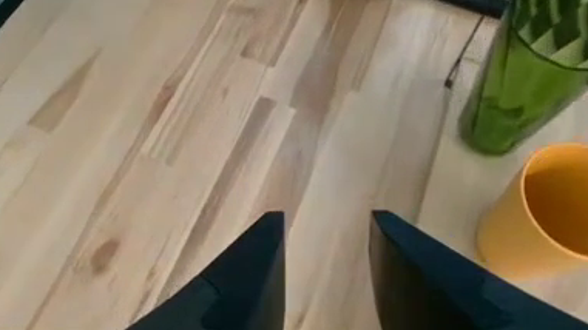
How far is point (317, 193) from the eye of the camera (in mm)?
516

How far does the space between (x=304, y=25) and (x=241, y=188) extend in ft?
0.75

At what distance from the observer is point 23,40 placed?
0.57 metres

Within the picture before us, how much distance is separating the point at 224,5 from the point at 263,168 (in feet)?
0.75

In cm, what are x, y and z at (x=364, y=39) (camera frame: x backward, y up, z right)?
(-60.4, 15.3, 8.6)

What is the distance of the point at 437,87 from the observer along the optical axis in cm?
58.1

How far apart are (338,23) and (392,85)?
0.11 meters

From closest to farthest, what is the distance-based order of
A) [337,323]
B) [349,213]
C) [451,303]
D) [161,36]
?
[451,303]
[337,323]
[349,213]
[161,36]

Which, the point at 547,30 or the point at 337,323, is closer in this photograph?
the point at 547,30

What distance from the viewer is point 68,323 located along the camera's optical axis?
449 mm

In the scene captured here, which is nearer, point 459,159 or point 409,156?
point 459,159

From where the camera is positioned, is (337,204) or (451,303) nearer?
(451,303)

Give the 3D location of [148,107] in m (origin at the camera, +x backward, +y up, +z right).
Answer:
(-0.546, 0.064, -0.160)

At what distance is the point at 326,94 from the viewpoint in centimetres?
56.8

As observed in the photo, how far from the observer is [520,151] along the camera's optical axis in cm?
50.0

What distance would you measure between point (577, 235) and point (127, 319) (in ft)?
1.28

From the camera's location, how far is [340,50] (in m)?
0.59

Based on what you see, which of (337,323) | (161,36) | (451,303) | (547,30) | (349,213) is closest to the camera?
(451,303)

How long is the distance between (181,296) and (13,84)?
1.881 ft

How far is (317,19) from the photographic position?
613 mm

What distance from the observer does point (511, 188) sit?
0.37m

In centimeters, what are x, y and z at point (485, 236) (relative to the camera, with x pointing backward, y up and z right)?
(-43.3, -6.1, 16.4)
